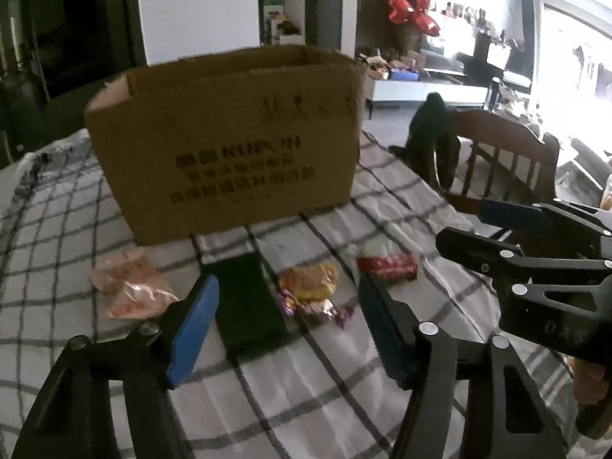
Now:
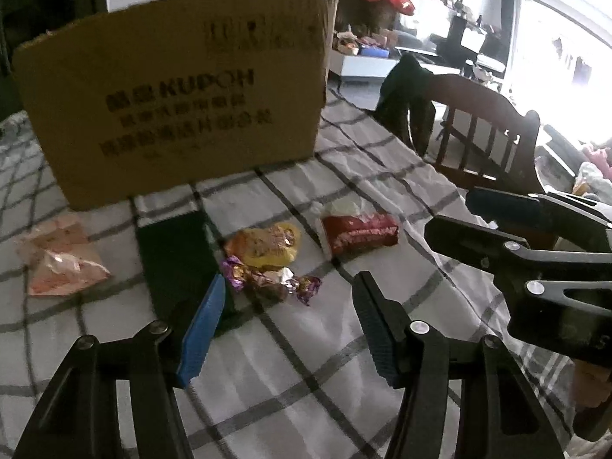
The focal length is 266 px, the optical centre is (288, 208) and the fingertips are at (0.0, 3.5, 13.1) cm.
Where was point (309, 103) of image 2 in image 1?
[345, 160]
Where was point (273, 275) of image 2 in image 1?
[317, 305]
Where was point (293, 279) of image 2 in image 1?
[332, 308]
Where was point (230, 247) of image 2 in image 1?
[282, 282]
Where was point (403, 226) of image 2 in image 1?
[423, 264]
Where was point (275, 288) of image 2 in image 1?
[318, 315]
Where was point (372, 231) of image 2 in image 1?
[396, 269]
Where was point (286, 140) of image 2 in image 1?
[326, 190]
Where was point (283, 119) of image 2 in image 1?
[324, 174]
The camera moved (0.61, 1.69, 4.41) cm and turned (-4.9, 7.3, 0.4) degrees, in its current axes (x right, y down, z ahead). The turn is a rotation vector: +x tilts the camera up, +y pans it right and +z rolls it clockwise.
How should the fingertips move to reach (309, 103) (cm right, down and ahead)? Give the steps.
In image 1: (345, 160)
Lens distortion: too large to triangulate
Depth ≈ 19.9 cm
Right of the camera ≈ 1.7 cm
Down from the camera ≈ -8.3 cm
Offset = (right, down, depth) - fingertips = (1.7, -8.3, 19.9) - (0.0, 3.5, 13.1) = (1.7, -11.8, 6.8) cm
Between the fingers? no
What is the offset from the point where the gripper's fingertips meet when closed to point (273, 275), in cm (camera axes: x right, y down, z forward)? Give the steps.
In image 1: (317, 305)
Lens distortion: too large to triangulate
Depth ≈ 14.6 cm
Right of the camera = (x - centre x) · depth / focal length = (273 - 288) · 14.6 / 266 = -0.8 cm
Down from the camera = (y - centre y) · depth / focal length = (275 - 208) · 14.6 / 266 = 3.7 cm
Offset = (right, down, depth) - fingertips = (-0.8, 3.7, 14.6) - (0.0, 3.5, 13.1) = (-0.8, 0.2, 1.5) cm
Between the fingers? maybe
